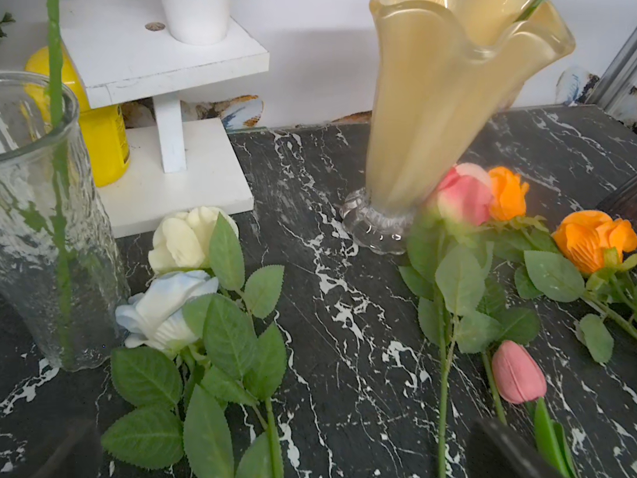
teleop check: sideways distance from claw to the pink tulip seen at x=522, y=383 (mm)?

Relative to the jaws, the side-to-side position of the pink tulip seen at x=522, y=383 is 184 millimetres right.

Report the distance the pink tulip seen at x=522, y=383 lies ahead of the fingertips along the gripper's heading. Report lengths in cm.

Looking down the gripper's axis, the fingertips are behind the pink tulip seen at x=522, y=383 by 15.5 centimetres.

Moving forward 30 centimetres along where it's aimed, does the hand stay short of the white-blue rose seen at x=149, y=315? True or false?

false

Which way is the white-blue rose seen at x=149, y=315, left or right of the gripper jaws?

To center on the white-blue rose seen at x=149, y=315, the arm must translate left.

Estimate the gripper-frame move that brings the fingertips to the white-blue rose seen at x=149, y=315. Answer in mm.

Measured from the fingertips in the tool frame, the white-blue rose seen at x=149, y=315 lies 100 millimetres left, 100 millimetres down and 163 millimetres forward.

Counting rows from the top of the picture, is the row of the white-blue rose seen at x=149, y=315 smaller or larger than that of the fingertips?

The row number is smaller for the white-blue rose seen at x=149, y=315.

